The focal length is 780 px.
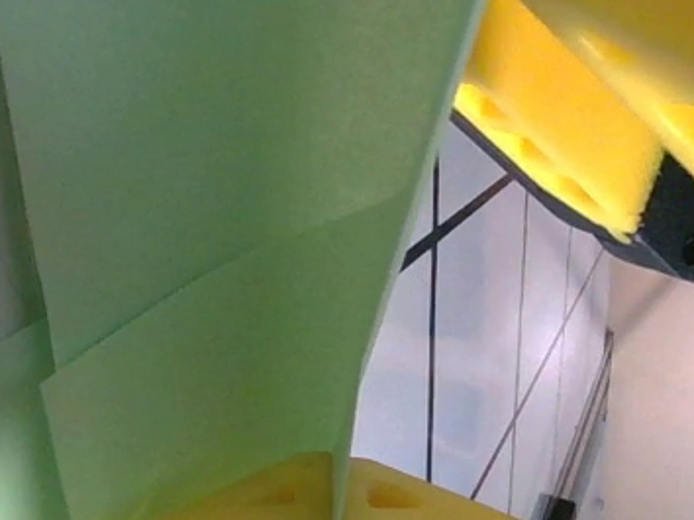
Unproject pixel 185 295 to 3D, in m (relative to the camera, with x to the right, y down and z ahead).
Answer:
(-0.017, 0.004, 0.080)

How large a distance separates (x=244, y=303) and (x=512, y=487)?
267 millimetres

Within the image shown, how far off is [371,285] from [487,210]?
0.157 meters

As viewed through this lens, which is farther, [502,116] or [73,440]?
[502,116]

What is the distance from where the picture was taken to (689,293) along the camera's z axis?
0.603 meters

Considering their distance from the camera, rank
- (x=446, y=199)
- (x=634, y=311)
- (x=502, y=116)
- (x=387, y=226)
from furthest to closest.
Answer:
(x=634, y=311) → (x=446, y=199) → (x=502, y=116) → (x=387, y=226)

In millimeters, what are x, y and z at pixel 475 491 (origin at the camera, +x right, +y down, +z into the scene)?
(42, 76, 263)

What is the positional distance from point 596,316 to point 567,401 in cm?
10.6

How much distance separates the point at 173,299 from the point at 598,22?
4.9cm

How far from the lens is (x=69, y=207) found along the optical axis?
0.241 ft

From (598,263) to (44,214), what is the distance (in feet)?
1.541

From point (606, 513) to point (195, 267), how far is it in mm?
686

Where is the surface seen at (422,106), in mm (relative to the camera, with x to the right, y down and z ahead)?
(7, -14, 69)

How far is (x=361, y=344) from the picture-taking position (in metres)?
0.082

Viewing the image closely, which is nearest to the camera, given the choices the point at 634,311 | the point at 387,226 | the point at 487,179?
the point at 387,226

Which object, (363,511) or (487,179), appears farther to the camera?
(487,179)

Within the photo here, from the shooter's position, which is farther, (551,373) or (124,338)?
(551,373)

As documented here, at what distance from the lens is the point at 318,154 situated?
0.073 m

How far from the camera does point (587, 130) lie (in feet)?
0.400

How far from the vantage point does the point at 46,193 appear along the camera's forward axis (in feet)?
0.237

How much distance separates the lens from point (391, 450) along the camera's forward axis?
17.9cm

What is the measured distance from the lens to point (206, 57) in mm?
69

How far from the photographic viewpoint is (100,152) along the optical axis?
0.237 ft
